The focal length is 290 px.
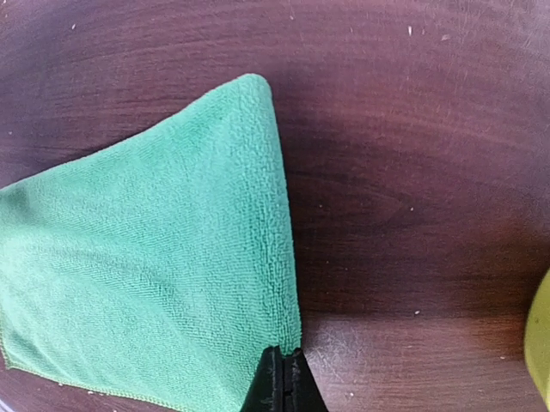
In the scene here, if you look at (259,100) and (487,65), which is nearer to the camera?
(259,100)

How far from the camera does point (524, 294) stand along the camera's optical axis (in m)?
0.13

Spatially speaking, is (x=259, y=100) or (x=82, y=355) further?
(x=82, y=355)

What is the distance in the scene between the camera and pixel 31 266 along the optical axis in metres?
0.16

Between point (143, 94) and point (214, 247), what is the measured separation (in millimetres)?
112

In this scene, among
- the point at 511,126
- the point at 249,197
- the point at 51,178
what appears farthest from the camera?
the point at 51,178

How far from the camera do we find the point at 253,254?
108 mm

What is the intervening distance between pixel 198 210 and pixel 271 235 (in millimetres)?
43

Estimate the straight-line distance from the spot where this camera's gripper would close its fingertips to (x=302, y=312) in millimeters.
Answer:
53

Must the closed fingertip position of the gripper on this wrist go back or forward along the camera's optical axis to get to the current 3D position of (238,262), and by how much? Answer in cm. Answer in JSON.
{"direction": "forward", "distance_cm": 2.0}

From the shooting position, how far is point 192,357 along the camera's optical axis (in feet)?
0.43

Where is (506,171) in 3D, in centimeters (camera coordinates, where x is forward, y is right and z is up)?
(13.2, 13.1, 1.9)

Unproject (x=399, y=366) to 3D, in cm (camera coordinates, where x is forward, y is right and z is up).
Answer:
(13.6, 6.7, -9.1)

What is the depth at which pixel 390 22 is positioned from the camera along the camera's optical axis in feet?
0.47

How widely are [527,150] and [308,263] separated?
0.490 feet

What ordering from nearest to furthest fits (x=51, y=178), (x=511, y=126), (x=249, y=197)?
(x=249, y=197) < (x=511, y=126) < (x=51, y=178)

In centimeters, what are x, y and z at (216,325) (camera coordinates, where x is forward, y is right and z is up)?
(12.1, -2.8, -5.4)

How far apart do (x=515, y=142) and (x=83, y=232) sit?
26.6 cm

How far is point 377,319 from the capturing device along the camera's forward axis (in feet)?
0.46

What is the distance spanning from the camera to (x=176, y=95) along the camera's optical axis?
0.16 m

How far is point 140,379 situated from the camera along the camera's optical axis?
0.14 meters

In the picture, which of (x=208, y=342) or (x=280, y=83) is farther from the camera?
(x=280, y=83)

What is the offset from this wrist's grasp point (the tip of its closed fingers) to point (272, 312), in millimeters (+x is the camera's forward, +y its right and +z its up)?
(8, -4, 16)

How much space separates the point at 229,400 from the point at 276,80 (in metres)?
0.17

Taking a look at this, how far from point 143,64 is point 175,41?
2.7cm

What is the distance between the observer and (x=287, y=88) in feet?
0.49

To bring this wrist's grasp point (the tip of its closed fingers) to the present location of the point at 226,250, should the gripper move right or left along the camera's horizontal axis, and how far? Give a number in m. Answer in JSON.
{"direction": "left", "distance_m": 0.023}
